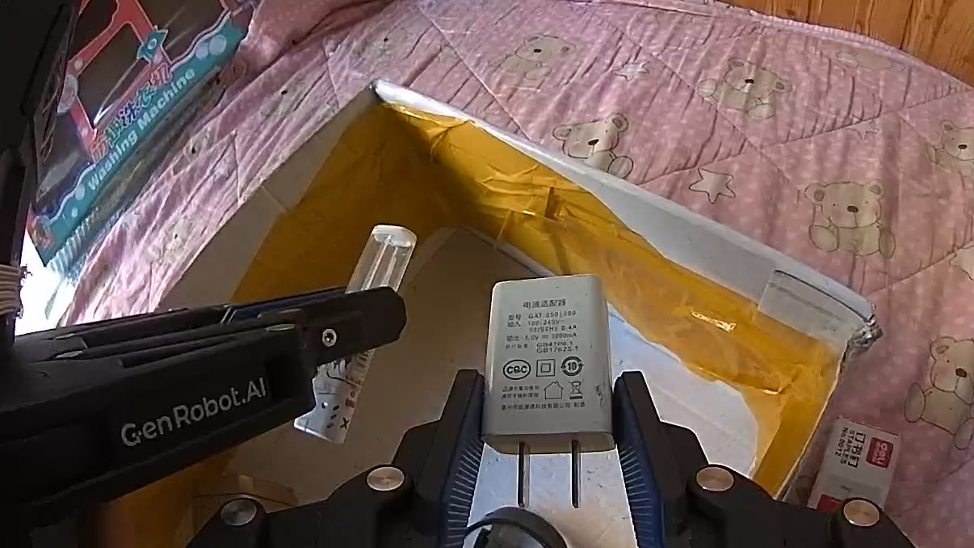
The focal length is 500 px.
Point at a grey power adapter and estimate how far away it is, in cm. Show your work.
Position in the image: (546, 344)
Endpoints: (486, 396), (610, 389)
Size in pixels = √((610 - 486)² + (396 - 389)²) = 124 px
Physical size ≈ 2.9 cm
Depth = focal length × physical size / size in pixels = 500 × 2.9 / 124 = 11.7 cm
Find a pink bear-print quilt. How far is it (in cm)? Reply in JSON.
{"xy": [820, 144], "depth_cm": 29.3}
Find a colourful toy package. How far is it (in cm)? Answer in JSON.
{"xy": [169, 2], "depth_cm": 42.3}
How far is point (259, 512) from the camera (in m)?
0.066
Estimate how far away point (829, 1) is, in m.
0.337
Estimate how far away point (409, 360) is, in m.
0.268
